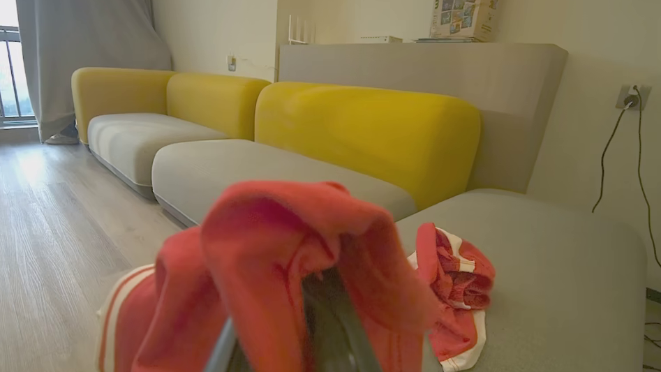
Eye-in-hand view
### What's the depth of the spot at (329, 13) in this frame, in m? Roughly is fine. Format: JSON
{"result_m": 2.24}

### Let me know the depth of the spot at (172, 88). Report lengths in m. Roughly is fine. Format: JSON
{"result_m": 2.60}

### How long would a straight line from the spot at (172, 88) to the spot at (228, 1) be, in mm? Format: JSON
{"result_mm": 784}

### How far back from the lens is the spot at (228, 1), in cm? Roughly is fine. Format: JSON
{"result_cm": 250}

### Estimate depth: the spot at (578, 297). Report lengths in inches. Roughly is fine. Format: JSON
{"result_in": 25}

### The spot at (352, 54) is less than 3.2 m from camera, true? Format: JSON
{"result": true}

